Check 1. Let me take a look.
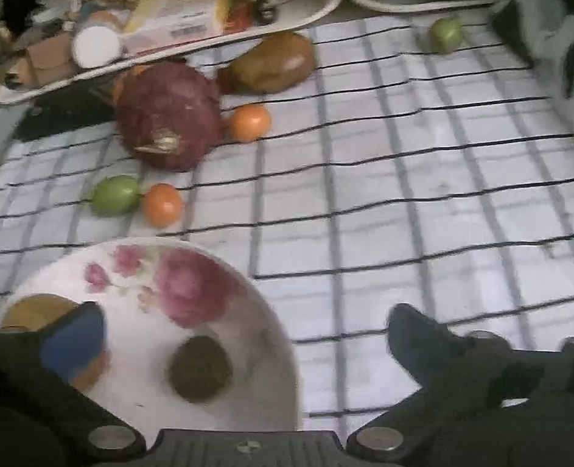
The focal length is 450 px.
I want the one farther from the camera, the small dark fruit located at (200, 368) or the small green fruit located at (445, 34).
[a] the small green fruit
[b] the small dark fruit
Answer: a
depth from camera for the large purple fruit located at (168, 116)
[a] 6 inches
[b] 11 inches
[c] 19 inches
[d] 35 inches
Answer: b
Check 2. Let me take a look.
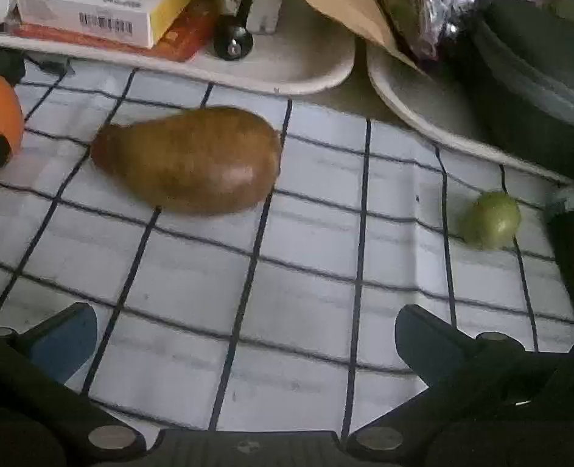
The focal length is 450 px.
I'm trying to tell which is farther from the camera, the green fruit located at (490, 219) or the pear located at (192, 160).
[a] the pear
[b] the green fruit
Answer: b
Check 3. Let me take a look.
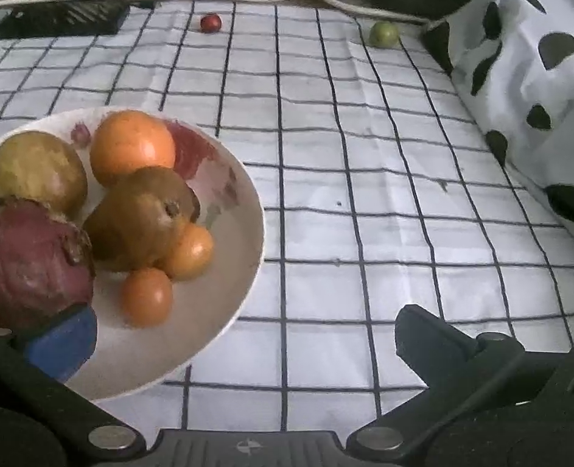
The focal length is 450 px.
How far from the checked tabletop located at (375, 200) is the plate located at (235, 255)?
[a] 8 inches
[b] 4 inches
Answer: b
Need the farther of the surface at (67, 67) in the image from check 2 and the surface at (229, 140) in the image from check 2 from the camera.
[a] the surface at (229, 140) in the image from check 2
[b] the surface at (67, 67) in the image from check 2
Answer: b
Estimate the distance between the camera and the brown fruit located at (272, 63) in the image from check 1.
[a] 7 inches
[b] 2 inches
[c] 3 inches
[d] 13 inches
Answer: d
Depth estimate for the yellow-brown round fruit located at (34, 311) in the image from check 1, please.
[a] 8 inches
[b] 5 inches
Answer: a
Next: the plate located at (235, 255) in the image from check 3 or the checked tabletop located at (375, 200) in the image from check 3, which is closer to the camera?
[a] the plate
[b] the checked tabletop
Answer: a
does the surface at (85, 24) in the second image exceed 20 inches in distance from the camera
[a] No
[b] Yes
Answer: a
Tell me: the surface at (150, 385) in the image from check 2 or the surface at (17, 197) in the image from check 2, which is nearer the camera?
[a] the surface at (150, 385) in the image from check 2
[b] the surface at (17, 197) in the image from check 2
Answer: a
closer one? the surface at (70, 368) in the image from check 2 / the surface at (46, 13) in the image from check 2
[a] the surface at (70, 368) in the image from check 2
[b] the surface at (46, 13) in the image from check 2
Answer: a
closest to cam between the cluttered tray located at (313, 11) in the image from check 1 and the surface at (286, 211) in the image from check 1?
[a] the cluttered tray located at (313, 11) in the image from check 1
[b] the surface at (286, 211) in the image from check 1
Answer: b
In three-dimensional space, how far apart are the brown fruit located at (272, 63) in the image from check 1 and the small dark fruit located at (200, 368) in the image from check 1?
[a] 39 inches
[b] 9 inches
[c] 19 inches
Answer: b
